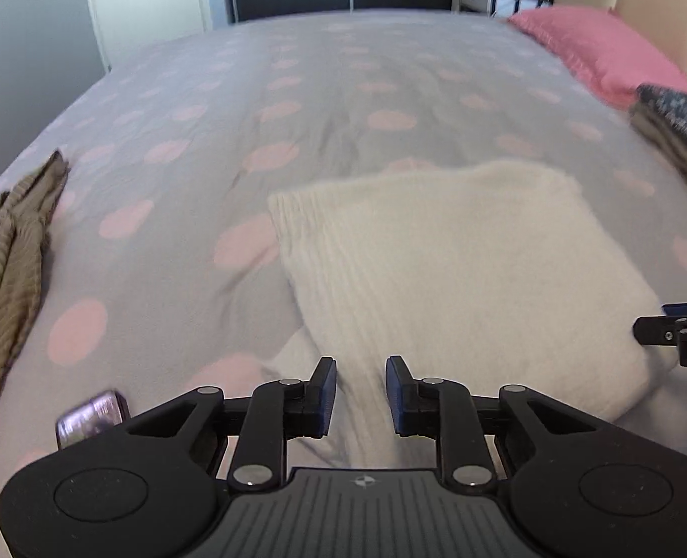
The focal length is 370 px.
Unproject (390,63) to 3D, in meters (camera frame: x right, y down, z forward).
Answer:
(0.094, -0.456, 0.704)

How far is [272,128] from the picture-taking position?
0.497 m

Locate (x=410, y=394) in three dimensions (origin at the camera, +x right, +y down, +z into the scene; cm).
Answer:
(1.9, 3.4, 10.5)

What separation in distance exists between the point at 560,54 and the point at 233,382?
1216 millimetres

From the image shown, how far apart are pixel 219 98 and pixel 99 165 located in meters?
0.250

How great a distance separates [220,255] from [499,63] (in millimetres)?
804

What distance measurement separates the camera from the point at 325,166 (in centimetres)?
42.0

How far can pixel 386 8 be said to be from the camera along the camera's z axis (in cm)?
196.3

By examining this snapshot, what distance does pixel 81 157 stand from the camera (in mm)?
525

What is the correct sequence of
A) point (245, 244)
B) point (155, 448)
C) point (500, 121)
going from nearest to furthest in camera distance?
point (155, 448) → point (245, 244) → point (500, 121)

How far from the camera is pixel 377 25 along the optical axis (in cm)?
101.4

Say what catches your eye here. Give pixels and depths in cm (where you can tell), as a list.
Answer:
- dotted bed cover (312,108): 54.1 cm
- folded cream garment (462,273)

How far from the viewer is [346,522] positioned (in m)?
0.051

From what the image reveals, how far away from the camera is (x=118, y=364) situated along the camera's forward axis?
25.8 centimetres

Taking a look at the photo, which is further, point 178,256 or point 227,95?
point 227,95

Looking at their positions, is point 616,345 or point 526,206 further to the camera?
point 526,206

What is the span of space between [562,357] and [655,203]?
0.386 meters

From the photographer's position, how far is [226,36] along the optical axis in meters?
1.078
